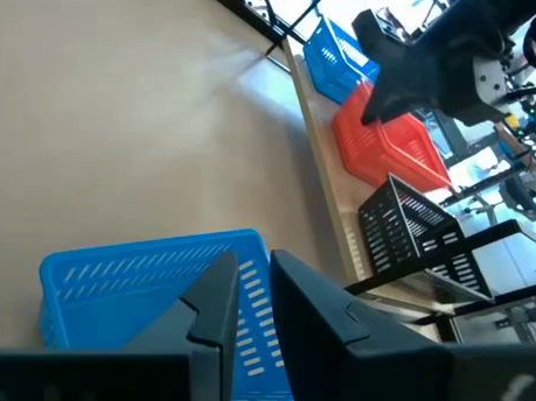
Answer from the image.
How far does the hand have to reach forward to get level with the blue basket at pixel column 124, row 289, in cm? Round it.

11 centimetres.

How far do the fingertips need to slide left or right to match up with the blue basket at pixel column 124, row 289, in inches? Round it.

3 inches to the left.

